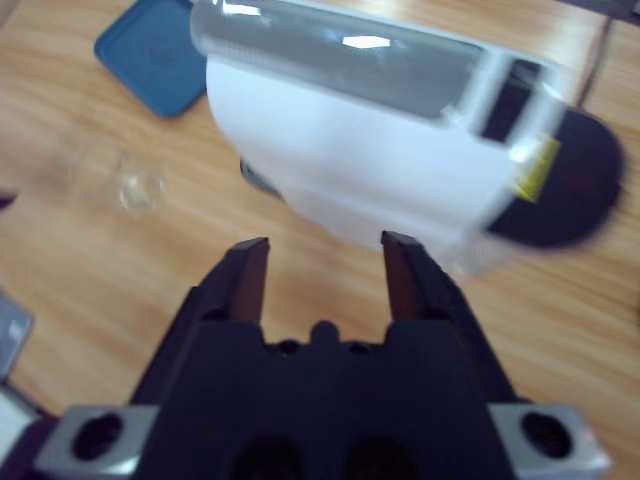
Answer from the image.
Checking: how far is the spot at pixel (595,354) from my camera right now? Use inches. 12.1in or so.
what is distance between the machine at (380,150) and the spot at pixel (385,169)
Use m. Looks like 0.013m.
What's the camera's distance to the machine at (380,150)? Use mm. About 163mm from the camera.
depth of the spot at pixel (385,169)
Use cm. Roughly 17.2cm from the viewpoint.
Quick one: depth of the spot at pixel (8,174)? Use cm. Roughly 46.3cm.
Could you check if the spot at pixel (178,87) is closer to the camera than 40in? Yes.
